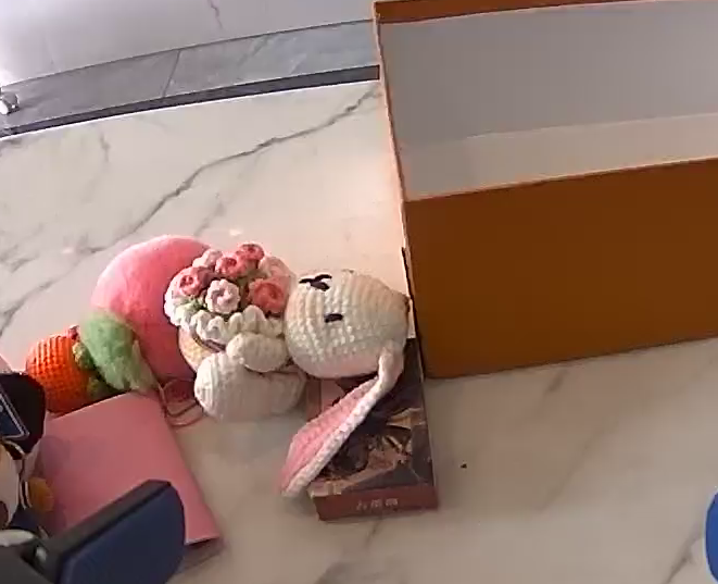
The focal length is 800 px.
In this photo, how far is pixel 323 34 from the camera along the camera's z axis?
5.296 feet

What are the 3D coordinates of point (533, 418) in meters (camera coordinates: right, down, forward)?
(0.086, 0.063, 0.394)

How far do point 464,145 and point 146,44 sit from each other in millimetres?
1285

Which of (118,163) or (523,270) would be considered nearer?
(523,270)

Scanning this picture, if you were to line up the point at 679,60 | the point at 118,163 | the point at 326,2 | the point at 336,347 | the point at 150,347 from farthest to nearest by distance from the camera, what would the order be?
the point at 326,2 > the point at 118,163 > the point at 679,60 > the point at 150,347 > the point at 336,347

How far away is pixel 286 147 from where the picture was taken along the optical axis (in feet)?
1.96

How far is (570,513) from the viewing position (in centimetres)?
35.3

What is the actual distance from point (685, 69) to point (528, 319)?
0.872ft

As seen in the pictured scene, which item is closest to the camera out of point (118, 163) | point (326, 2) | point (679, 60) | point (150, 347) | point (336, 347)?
point (336, 347)

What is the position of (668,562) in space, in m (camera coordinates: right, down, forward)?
(0.134, 0.120, 0.326)

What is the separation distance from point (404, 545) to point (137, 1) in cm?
150.7

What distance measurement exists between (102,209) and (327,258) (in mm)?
190

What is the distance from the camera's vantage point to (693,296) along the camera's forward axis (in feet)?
1.27

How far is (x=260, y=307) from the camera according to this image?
1.248 ft

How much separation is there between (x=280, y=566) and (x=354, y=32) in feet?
4.62

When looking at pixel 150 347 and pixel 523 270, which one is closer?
pixel 523 270

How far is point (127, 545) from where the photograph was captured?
108mm

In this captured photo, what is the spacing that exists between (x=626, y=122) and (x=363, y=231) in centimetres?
21.4

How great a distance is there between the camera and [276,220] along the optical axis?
0.54m

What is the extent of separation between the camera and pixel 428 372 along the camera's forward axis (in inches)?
16.36

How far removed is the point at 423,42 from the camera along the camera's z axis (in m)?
0.52

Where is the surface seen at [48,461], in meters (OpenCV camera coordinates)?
(-0.160, 0.085, 0.389)
